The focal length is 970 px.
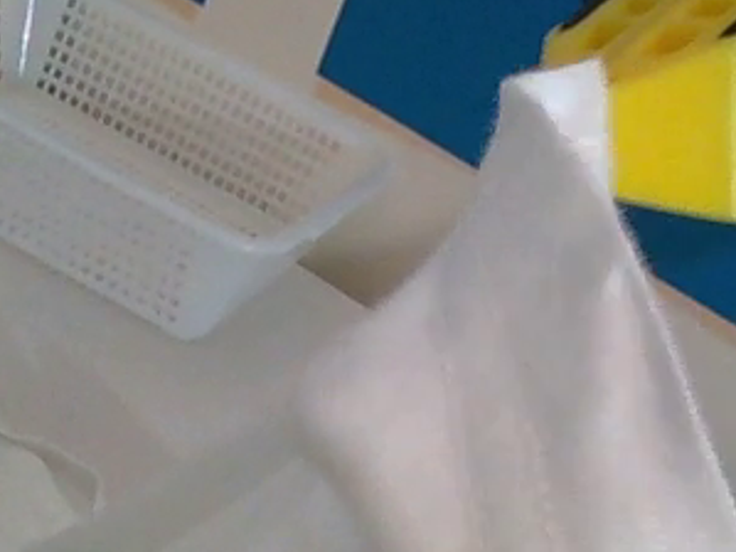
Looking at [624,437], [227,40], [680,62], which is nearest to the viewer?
[624,437]

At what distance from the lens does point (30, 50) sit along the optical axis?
0.830 m

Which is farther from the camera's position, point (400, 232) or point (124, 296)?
point (400, 232)

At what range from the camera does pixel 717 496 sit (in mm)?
69

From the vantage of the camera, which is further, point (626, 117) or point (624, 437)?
point (626, 117)

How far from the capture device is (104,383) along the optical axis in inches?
22.50

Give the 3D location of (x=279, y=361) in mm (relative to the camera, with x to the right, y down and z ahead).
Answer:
(-59, 58, 660)

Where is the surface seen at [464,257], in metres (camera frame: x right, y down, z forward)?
(0.008, -0.001, 0.078)

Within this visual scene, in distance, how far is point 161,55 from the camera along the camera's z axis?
2.650 ft

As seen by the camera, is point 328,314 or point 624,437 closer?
point 624,437

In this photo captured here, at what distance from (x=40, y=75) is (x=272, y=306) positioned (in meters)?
0.296

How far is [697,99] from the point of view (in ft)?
0.564

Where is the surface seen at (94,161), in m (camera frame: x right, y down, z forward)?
(-0.151, -0.062, 0.565)

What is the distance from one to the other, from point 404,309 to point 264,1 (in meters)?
0.759

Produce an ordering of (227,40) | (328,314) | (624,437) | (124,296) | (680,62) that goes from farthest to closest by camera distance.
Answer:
(227,40), (328,314), (124,296), (680,62), (624,437)

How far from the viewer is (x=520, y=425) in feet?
0.235

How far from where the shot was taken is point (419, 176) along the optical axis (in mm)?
780

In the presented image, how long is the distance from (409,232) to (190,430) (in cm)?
29.6

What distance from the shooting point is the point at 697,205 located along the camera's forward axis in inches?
6.98

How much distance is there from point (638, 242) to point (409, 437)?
67.6 cm

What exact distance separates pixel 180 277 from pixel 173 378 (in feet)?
0.201

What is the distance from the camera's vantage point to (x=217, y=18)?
822mm

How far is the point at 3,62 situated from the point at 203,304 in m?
0.335
